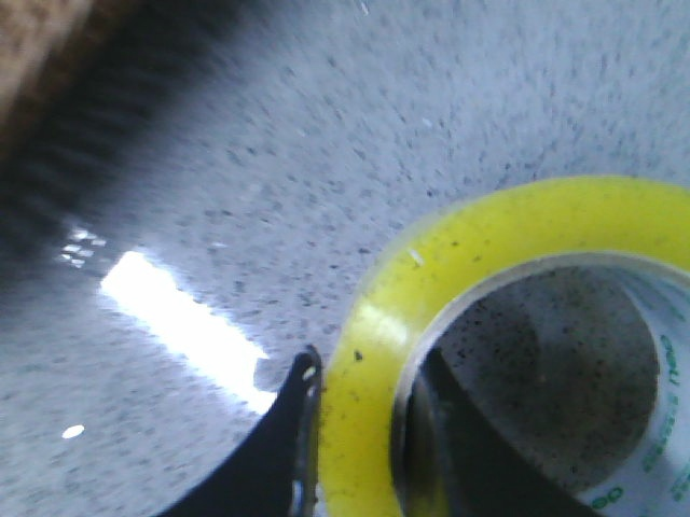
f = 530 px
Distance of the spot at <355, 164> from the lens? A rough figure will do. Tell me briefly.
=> 0.19 metres or so.
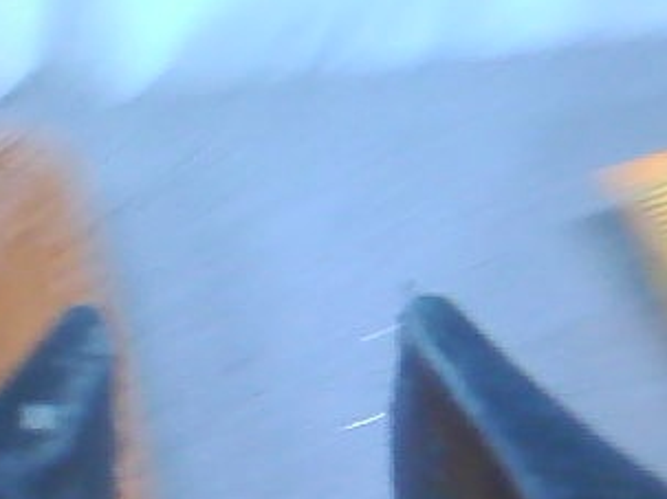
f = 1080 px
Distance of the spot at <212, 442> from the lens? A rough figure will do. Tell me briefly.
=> 0.44 metres or so.
